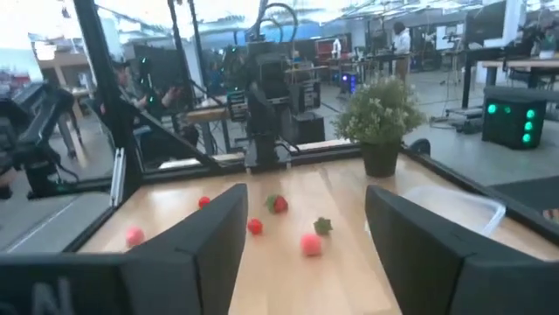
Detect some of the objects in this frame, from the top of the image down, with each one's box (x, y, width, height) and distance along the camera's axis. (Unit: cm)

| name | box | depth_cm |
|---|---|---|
| black monitor | [465, 0, 42, 46] | 359.4 |
| black monitor | [372, 29, 16, 22] | 395.7 |
| potted plant | [539, 32, 17, 27] | 298.4 |
| potted plant | [334, 77, 90, 101] | 55.2 |
| black box with green lights | [482, 94, 65, 56] | 297.8 |
| clear plastic container | [403, 186, 103, 50] | 39.6 |
| red strawberry | [273, 196, 15, 17] | 54.0 |
| red strawberry | [247, 219, 16, 16] | 47.5 |

